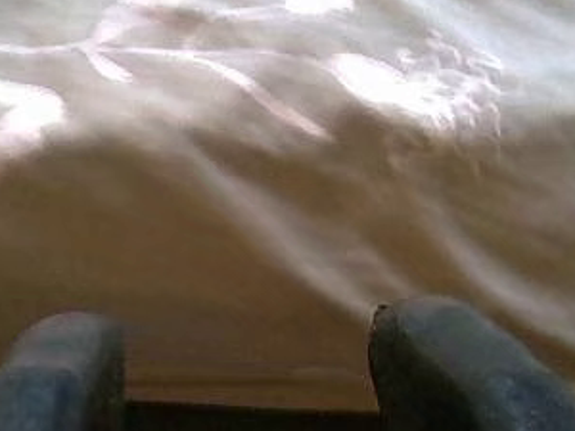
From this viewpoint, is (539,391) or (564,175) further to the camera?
(564,175)

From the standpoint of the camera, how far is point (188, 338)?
13.38 inches

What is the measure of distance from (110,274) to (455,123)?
152mm

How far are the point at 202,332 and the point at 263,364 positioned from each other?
1.37 inches

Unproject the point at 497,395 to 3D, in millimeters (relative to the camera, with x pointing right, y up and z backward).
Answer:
(19, -16, -70)

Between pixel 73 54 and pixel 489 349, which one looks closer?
pixel 489 349

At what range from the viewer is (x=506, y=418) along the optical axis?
0.221ft

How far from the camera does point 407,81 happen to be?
0.318 metres

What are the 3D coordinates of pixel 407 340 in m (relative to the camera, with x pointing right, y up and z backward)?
(0.014, -0.014, -0.089)

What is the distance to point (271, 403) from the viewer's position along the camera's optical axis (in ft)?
1.227

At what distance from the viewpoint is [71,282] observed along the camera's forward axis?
31.6 centimetres

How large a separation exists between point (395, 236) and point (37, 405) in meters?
0.260

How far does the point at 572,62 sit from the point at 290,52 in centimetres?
11.6

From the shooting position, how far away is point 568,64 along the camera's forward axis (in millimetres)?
331

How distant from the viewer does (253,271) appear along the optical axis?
31.6cm

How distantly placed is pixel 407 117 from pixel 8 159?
157 mm

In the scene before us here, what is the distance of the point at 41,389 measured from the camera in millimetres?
68

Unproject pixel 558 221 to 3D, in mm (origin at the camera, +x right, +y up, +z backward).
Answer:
(109, -3, -323)

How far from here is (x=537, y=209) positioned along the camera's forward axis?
322mm

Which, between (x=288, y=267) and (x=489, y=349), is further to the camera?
(x=288, y=267)

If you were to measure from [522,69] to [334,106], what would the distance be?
3.14 inches
